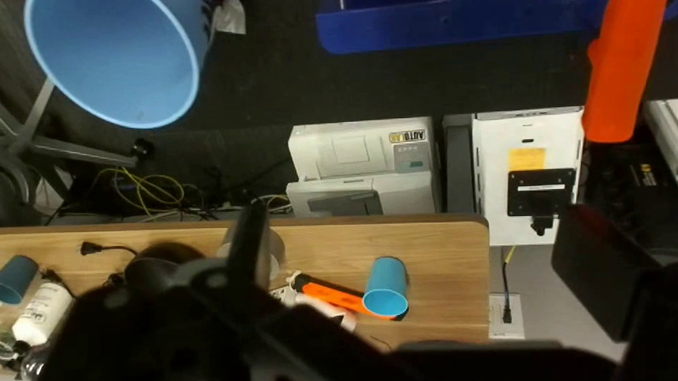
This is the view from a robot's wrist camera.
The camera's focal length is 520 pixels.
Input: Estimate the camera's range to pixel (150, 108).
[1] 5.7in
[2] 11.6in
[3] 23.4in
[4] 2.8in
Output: 2
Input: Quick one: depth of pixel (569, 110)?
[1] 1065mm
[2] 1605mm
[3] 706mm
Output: 1
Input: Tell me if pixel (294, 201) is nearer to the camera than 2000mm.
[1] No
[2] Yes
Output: 2
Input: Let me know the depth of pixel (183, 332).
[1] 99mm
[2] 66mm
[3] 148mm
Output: 1
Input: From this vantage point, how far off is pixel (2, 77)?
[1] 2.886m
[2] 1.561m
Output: 2
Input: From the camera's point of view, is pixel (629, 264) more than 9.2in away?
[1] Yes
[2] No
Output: 2
